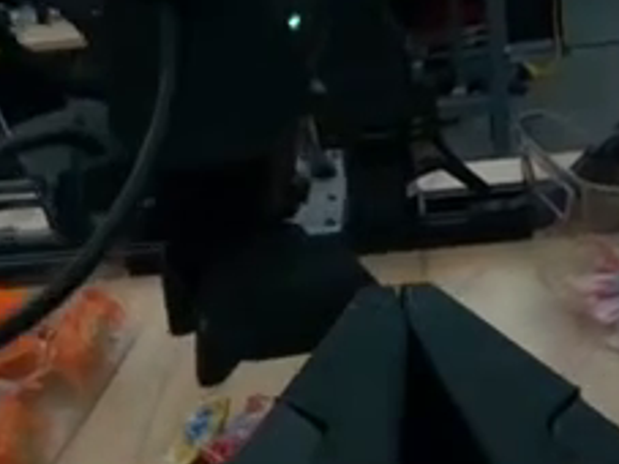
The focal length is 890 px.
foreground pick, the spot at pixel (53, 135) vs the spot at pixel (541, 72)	The spot at pixel (53, 135)
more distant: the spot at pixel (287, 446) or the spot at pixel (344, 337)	The spot at pixel (344, 337)
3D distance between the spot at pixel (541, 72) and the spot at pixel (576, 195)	320.9 cm
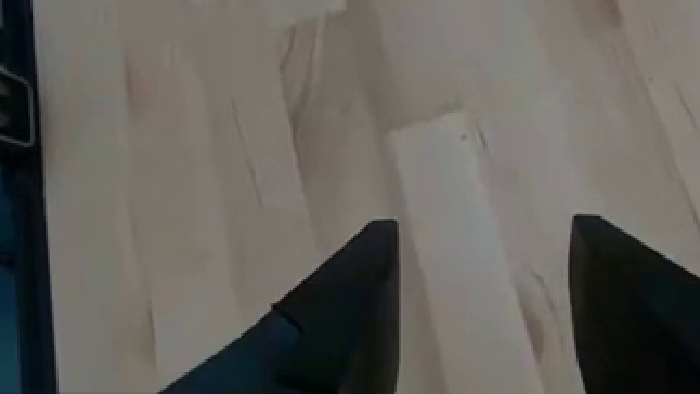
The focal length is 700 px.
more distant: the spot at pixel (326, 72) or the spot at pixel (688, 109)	The spot at pixel (326, 72)
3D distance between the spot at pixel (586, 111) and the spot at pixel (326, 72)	14.1 cm
